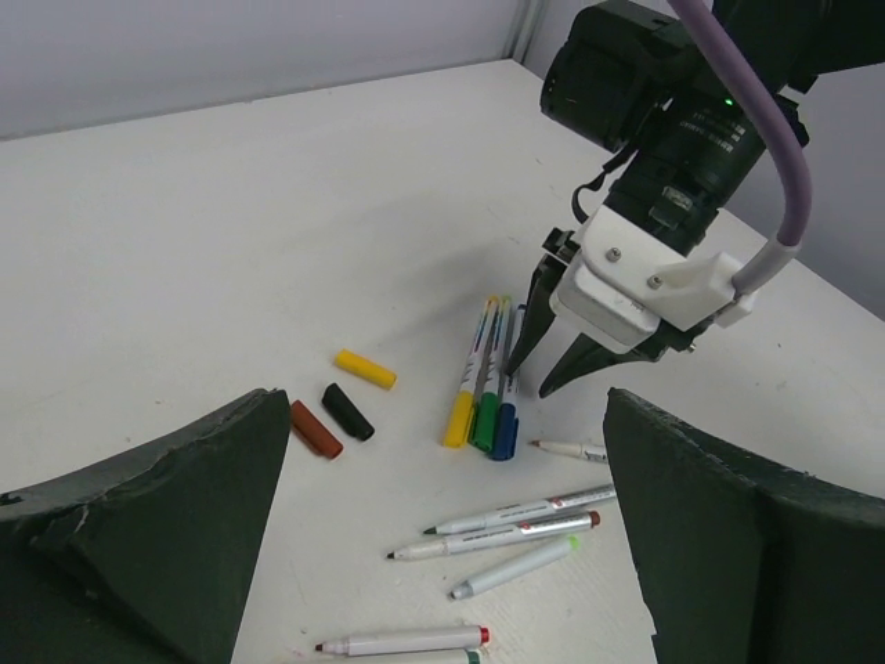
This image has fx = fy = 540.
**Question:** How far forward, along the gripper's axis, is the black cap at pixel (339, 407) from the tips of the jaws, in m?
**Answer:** Around 0.100 meters

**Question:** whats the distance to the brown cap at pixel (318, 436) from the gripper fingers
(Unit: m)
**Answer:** Around 0.192 meters

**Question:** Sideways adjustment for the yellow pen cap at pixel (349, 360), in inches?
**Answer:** 2.5 inches to the left

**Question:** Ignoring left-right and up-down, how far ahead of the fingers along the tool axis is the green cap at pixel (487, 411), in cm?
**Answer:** Around 11.1 centimeters

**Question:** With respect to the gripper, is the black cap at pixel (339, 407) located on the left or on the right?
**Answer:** Left

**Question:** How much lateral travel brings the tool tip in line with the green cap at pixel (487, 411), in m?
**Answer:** 0.028 meters to the right

